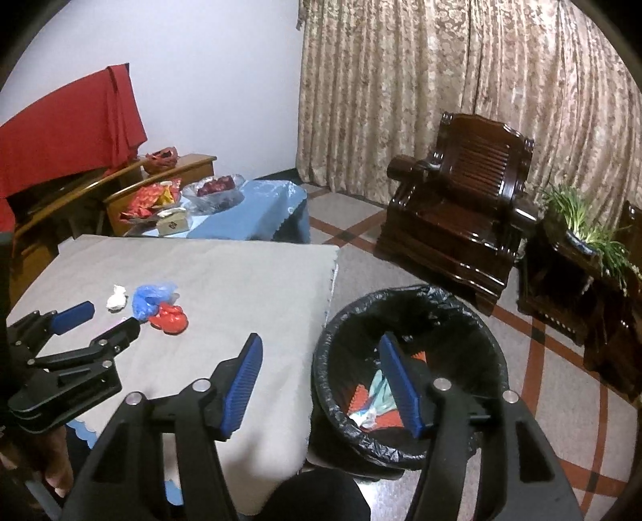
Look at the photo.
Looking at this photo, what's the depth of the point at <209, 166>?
1.5 metres.

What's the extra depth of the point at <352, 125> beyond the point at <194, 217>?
1.2 metres.

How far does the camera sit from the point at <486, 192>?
1.3 metres.

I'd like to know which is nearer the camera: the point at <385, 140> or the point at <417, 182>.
The point at <417, 182>.

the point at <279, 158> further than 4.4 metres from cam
No.

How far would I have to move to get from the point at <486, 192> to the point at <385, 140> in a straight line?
1.0 metres.

